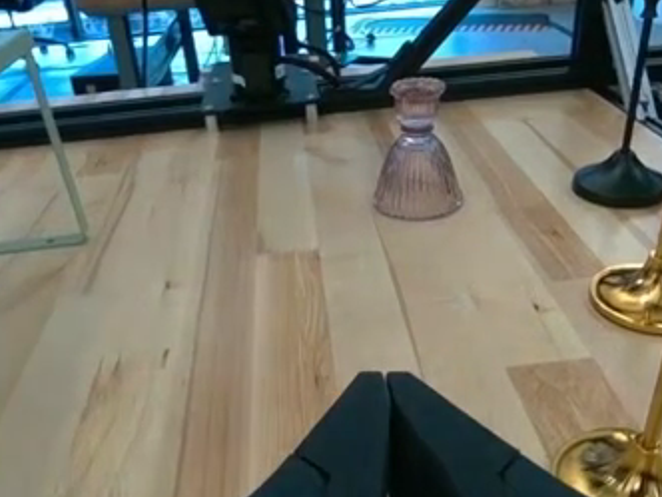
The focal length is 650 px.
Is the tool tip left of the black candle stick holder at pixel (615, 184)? Yes
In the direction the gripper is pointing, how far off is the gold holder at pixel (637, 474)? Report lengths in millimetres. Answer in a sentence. Along the tool axis, the gold holder at pixel (637, 474) sits beyond the tool tip by 123 millimetres.
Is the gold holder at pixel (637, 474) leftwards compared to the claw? No
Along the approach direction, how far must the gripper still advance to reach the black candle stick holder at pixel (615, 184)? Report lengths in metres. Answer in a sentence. To be level with the black candle stick holder at pixel (615, 184), the gripper must still advance 0.392 metres.
